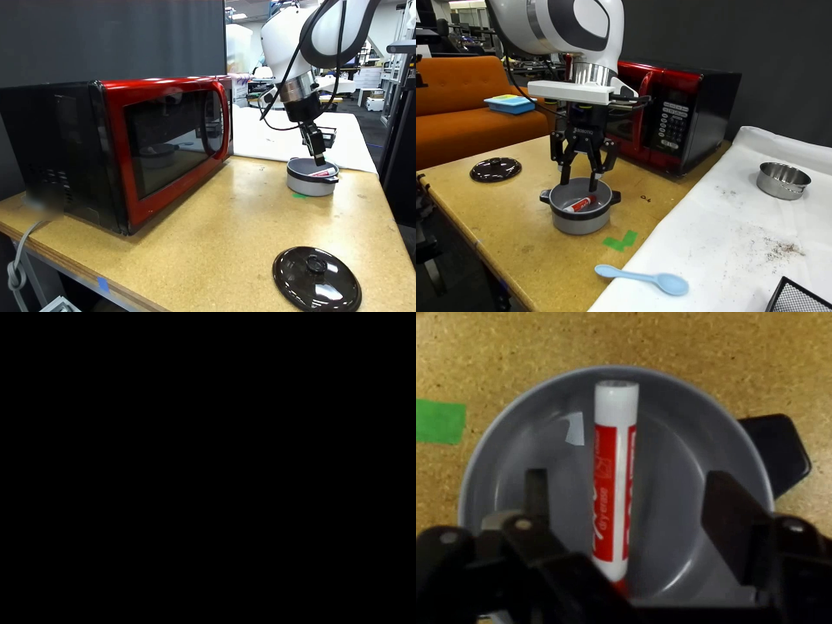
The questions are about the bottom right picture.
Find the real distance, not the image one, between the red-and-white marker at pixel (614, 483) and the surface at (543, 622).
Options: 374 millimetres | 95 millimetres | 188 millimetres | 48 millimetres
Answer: 95 millimetres
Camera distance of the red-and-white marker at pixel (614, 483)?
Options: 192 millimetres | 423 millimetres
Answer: 192 millimetres
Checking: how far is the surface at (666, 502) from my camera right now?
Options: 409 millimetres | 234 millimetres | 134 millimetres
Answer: 234 millimetres
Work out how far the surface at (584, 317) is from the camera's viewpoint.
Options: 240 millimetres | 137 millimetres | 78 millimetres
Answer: 240 millimetres
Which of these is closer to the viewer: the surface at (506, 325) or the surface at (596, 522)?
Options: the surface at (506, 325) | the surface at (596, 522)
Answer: the surface at (596, 522)
